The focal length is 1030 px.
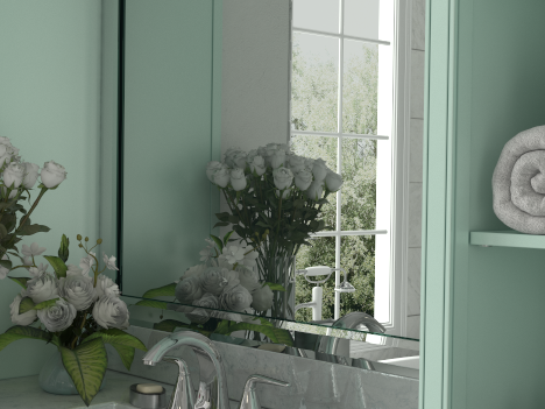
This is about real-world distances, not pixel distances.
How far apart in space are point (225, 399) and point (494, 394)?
79cm

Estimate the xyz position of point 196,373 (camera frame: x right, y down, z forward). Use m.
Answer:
(-0.19, 0.42, 2.56)

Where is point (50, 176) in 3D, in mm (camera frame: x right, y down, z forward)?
(-509, -64, 2343)

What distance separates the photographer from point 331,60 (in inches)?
88.7

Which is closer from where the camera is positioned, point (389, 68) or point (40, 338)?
point (389, 68)

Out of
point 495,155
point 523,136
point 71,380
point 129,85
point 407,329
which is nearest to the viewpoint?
point 523,136

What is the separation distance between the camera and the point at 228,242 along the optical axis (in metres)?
2.49

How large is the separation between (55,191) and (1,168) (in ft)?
1.48

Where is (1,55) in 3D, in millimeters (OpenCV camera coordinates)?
(-700, -386, 2637)

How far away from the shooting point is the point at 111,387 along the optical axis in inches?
102

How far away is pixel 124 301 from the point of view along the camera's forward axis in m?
2.78

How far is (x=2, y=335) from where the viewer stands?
98.2 inches

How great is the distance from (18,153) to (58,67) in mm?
390

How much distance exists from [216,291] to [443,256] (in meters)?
1.10

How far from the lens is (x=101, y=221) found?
2.85 m

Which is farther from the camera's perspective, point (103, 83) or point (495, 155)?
point (103, 83)

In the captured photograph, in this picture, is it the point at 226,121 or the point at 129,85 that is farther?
the point at 129,85

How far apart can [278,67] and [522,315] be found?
958 millimetres

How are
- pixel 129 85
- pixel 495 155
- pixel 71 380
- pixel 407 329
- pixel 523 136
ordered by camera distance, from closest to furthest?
pixel 523 136 < pixel 495 155 < pixel 407 329 < pixel 71 380 < pixel 129 85

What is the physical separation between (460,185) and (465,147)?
2.2 inches

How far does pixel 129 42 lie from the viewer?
9.12 ft

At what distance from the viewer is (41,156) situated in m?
2.73

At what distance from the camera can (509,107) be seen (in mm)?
1596
